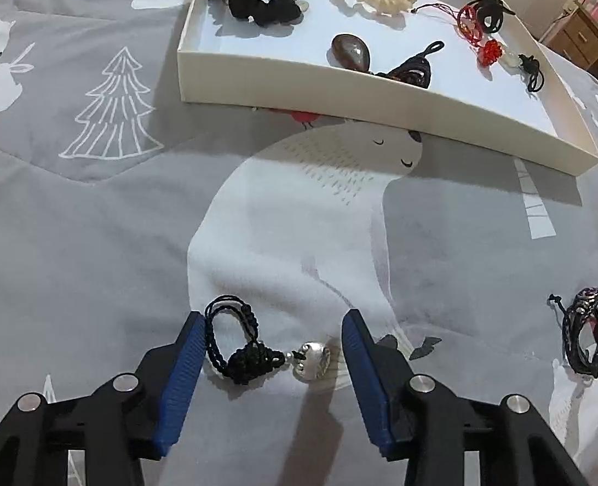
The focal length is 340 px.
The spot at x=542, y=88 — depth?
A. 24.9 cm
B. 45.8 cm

A. 24.9 cm

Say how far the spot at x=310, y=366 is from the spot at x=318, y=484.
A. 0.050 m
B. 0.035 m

A. 0.050 m

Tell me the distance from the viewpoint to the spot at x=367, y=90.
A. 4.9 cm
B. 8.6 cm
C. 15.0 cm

C. 15.0 cm

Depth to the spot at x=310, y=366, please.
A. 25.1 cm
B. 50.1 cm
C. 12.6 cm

C. 12.6 cm

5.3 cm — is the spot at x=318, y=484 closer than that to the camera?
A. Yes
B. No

B. No

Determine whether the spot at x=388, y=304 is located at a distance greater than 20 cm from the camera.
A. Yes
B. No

B. No

